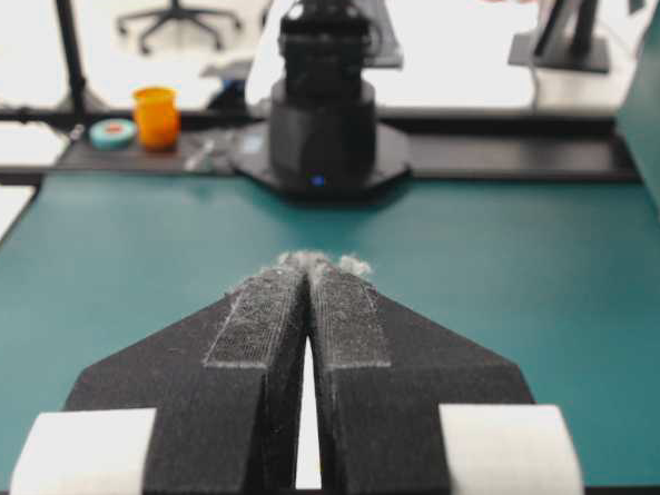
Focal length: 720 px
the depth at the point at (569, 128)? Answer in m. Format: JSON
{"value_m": 1.000}

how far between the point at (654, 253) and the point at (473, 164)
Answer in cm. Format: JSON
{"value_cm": 25.2}

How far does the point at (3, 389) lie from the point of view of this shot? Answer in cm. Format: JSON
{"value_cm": 53.4}

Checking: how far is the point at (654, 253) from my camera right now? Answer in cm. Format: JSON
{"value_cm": 73.0}

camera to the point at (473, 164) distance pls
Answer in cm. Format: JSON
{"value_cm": 90.2}

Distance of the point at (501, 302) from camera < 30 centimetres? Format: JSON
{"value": false}

